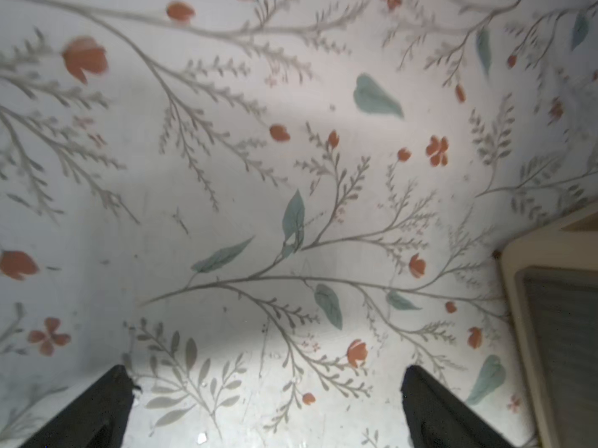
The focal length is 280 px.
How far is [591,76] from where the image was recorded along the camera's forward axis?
0.734 feet

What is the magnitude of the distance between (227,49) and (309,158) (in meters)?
0.057

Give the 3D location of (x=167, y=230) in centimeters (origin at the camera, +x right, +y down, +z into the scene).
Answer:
(-5.3, 0.2, 10.8)

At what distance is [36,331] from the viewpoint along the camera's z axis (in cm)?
9.0

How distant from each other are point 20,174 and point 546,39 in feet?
0.983

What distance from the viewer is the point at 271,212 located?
126 mm

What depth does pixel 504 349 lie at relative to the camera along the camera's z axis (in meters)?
0.184

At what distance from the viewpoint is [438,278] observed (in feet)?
0.539

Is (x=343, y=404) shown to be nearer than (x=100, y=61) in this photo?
No

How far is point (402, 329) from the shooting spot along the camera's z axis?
0.505 feet

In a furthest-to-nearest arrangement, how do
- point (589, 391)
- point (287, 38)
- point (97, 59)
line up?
point (589, 391) → point (287, 38) → point (97, 59)

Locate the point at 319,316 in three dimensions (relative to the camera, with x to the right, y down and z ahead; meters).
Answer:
(0.008, 0.040, 0.135)

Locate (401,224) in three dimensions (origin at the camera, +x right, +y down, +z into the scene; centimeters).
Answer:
(5.2, 0.0, 15.5)

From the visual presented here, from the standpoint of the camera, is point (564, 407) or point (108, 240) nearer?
point (108, 240)

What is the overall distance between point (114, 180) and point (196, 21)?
7.1 centimetres

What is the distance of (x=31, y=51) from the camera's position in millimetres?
89

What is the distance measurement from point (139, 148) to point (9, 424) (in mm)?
101

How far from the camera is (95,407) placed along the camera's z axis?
0.231 ft

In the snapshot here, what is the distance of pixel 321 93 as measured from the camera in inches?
5.39

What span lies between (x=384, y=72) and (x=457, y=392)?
167 mm

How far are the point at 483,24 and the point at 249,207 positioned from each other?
0.179 metres

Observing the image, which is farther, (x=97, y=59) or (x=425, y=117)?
(x=425, y=117)

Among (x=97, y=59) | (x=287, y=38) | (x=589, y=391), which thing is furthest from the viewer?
(x=589, y=391)
